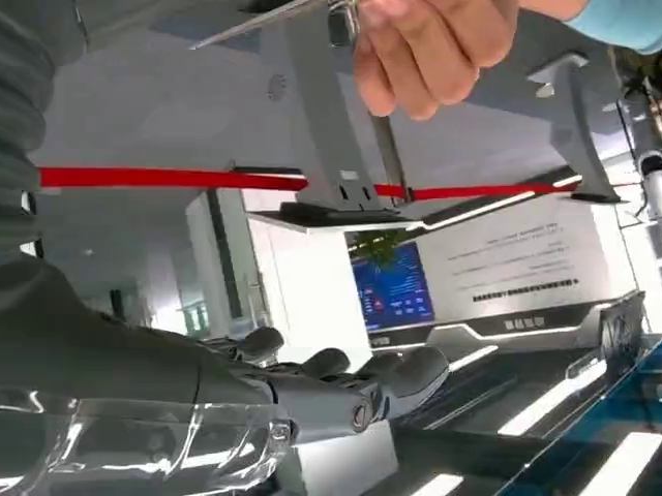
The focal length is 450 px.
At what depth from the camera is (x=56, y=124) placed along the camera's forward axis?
7.361 feet

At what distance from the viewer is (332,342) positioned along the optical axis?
3.395 m

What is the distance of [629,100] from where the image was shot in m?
1.424

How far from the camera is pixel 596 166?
249.0 cm

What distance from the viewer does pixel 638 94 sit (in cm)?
140.3

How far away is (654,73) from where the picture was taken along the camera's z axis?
1367mm
